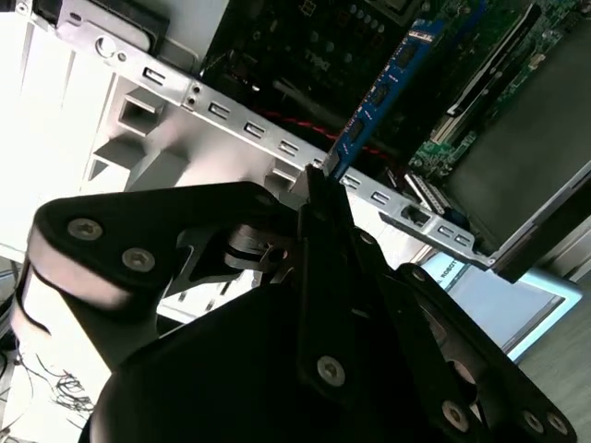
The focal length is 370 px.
What's the straight distance from the spot at pixel (345, 53) over to the spot at pixel (104, 23)? (in centimeters) A rough figure will do. Write numbers in words. twenty-one centimetres
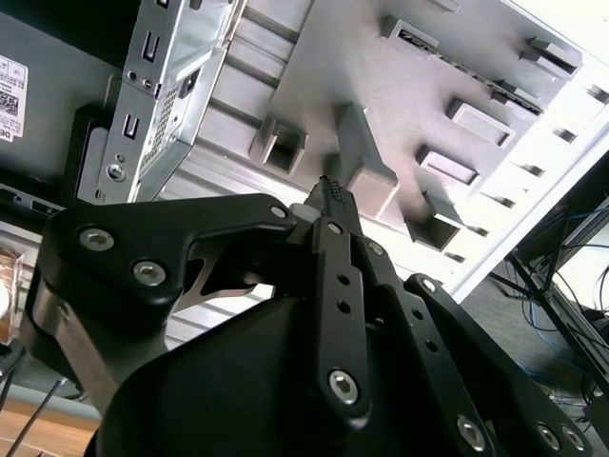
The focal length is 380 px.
What's the straight distance from the spot at pixel (328, 336) over to the spot at pixel (600, 151)? (in centimeters) A rough figure will do. Write numbers in words. forty centimetres
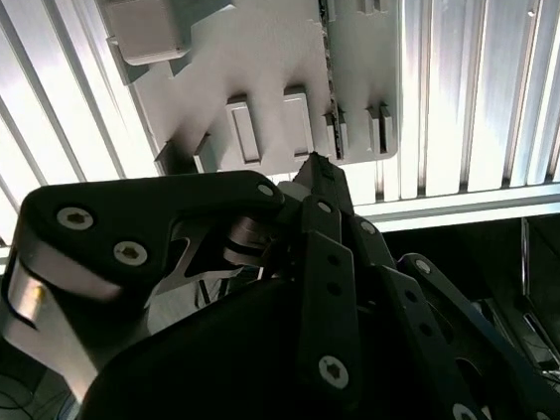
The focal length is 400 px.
What's the straight distance from the spot at pixel (505, 182) over to the spot at pixel (45, 346)? (in centimeters) A rough figure will do. Write numbers in words. thirty-nine centimetres
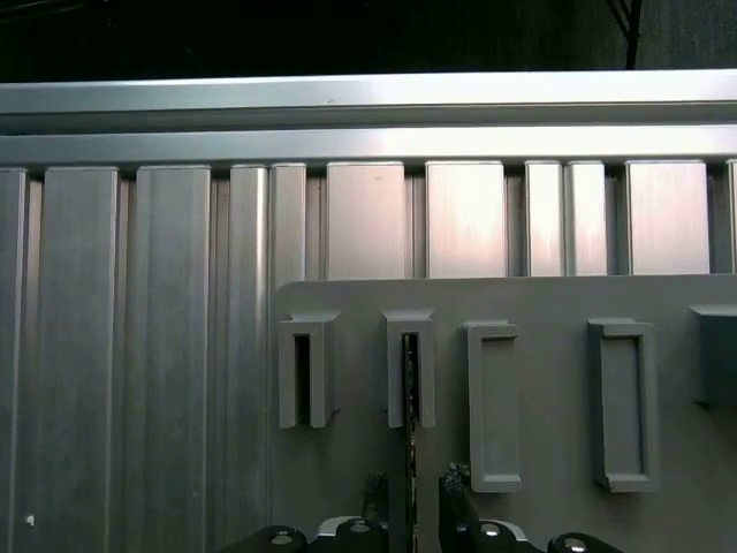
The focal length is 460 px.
What's the straight distance from the spot at pixel (81, 298) over to the spot at pixel (375, 77)? (in centimeters) A rough figure will do. Write numbers in words. fifteen centimetres
